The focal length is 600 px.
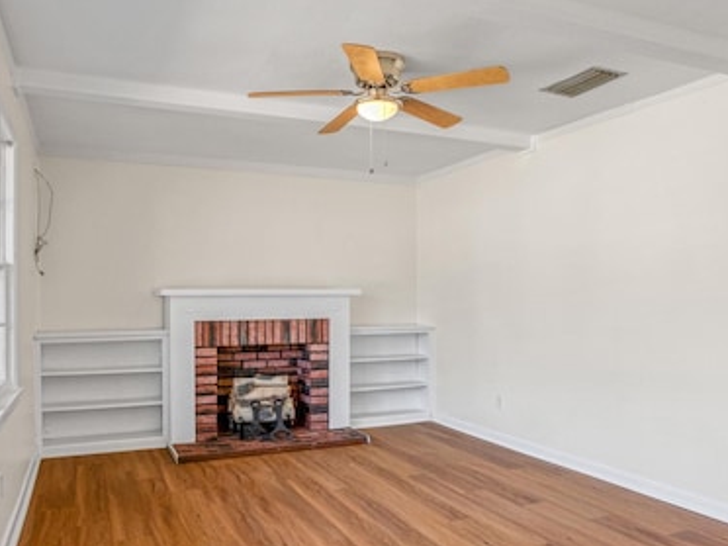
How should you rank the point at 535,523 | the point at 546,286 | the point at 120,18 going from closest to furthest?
the point at 120,18 < the point at 535,523 < the point at 546,286

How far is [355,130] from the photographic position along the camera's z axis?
4.55m

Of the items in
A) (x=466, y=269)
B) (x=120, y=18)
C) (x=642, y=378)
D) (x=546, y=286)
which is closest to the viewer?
(x=120, y=18)

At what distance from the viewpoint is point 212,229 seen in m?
5.52

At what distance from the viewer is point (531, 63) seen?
133 inches

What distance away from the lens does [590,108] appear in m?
4.18

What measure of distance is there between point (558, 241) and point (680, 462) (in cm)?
173

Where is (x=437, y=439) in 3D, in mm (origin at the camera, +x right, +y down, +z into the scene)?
(646, 1489, 5345)

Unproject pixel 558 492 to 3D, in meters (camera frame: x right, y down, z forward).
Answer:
(1.26, 1.44, 3.94)

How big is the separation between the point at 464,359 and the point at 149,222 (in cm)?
314

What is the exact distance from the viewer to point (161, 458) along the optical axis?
4656mm

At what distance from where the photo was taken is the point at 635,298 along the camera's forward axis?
13.4 feet

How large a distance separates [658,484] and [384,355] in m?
2.85

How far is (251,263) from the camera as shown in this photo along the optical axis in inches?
223

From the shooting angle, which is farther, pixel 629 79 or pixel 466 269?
pixel 466 269

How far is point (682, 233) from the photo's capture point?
3796 mm

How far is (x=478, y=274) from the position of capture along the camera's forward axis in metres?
5.52

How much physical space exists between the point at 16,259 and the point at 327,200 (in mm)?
3259

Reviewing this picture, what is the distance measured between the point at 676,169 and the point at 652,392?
1.40 metres

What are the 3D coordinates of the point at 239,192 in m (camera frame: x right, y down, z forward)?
(-1.18, -0.75, 5.64)

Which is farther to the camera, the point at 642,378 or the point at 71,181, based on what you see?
the point at 71,181

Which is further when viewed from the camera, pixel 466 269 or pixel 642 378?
pixel 466 269

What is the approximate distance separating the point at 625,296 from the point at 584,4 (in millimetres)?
2100
